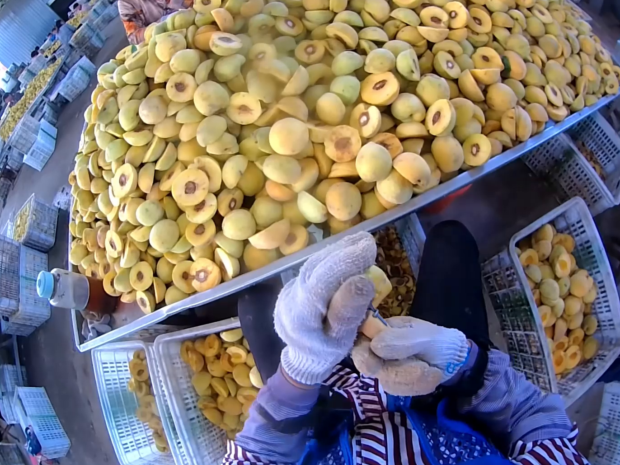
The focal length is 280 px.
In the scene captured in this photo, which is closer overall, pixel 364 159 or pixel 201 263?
pixel 364 159

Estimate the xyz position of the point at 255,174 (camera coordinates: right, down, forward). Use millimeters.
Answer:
(-112, -119, 552)

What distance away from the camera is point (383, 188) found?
460 millimetres

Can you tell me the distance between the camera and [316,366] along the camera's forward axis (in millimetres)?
247

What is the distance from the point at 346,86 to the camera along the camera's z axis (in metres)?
0.47

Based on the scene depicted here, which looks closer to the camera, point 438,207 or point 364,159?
point 364,159

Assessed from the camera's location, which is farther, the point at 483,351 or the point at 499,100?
the point at 499,100

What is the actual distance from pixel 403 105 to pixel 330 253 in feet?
1.22

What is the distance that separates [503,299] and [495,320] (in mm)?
118

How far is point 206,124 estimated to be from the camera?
1.564 feet

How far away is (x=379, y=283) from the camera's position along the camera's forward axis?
0.24 meters

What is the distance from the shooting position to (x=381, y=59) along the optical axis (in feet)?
1.44

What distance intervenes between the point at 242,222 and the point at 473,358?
0.44 metres

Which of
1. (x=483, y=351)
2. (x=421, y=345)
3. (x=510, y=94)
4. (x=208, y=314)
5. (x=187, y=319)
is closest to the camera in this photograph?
(x=421, y=345)

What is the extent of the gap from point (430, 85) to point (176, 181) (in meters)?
0.52

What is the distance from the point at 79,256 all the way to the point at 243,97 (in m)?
0.69

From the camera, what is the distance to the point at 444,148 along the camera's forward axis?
0.44 metres

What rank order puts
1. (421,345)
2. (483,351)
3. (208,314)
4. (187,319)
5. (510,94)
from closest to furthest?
(421,345) → (483,351) → (510,94) → (187,319) → (208,314)

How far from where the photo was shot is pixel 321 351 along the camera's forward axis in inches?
8.87

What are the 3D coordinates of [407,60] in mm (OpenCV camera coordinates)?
(185, -319, 424)

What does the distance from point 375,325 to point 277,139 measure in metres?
0.36

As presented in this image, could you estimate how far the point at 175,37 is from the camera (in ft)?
1.38

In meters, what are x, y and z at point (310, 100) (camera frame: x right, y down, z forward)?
(0.004, -0.267, 0.522)
